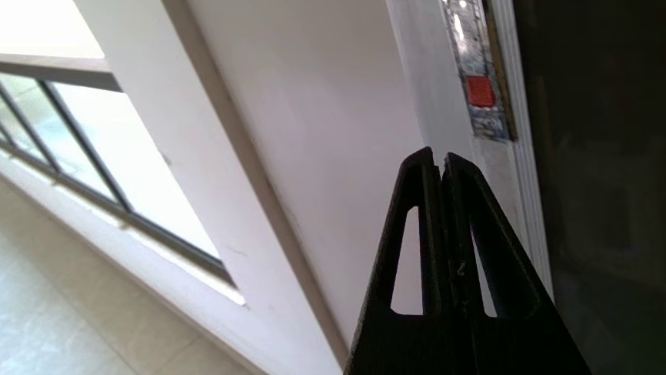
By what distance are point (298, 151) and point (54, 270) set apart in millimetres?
2880

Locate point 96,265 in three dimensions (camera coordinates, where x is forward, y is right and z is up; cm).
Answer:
(306.6, -134.0, -44.4)

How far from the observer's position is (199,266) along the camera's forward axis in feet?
5.844

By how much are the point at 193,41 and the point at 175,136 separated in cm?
31.7

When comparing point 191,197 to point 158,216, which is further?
point 158,216

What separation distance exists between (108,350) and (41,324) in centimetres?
60.3

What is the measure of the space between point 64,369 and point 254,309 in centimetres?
141.3

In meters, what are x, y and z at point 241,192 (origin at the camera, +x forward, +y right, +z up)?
(1.032, -0.179, -0.008)

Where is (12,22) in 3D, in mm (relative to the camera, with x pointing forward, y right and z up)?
(1983, -1164, 606)

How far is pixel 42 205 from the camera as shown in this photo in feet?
13.179

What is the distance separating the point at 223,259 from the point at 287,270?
36.9 centimetres

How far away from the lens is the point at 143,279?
2.632m

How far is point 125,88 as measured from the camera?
117.7 cm

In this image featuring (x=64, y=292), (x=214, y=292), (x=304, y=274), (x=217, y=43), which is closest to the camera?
(x=217, y=43)

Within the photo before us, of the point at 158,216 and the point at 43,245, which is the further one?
the point at 43,245

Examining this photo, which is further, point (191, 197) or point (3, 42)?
point (3, 42)

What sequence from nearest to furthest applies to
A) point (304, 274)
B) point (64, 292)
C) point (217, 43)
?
point (217, 43) < point (304, 274) < point (64, 292)

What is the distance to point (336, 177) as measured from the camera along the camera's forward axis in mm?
797

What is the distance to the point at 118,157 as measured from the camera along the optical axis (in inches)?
76.15

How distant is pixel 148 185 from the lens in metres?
1.856

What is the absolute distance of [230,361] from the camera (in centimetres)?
207.6

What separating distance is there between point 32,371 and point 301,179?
2.211m

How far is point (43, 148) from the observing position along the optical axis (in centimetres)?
294.5
